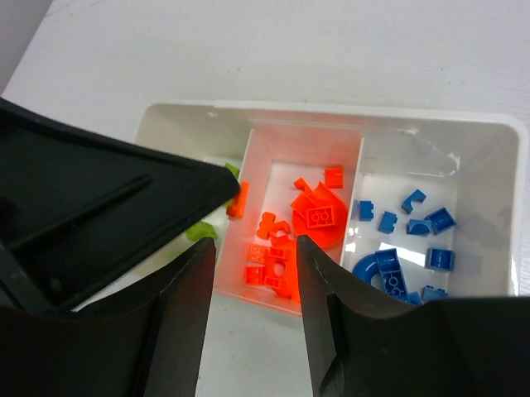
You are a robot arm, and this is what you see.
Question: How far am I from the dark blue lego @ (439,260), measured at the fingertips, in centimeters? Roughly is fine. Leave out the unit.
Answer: 17

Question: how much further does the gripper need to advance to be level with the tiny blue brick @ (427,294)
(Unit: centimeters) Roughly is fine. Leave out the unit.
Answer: 2

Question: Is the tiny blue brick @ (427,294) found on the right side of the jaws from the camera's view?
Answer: yes

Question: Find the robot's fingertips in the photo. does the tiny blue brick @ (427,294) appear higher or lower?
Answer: lower

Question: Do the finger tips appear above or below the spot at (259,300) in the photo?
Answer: above

